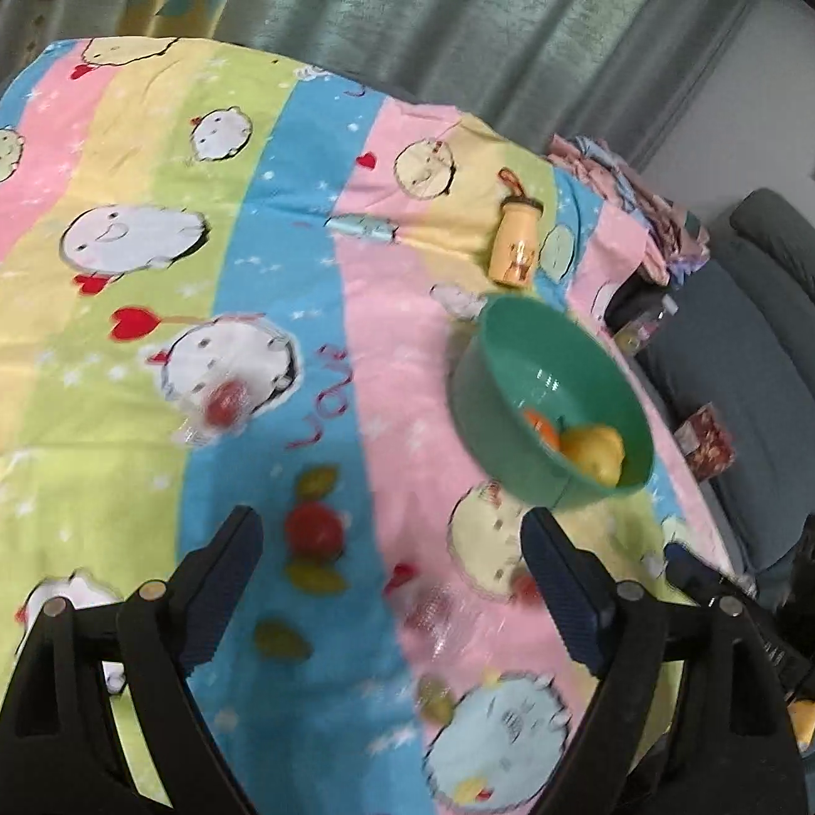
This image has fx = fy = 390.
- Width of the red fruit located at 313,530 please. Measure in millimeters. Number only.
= 32
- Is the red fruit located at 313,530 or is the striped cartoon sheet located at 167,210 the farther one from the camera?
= striped cartoon sheet
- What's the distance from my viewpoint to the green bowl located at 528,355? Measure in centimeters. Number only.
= 38.6
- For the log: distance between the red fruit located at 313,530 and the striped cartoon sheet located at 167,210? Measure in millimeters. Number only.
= 395
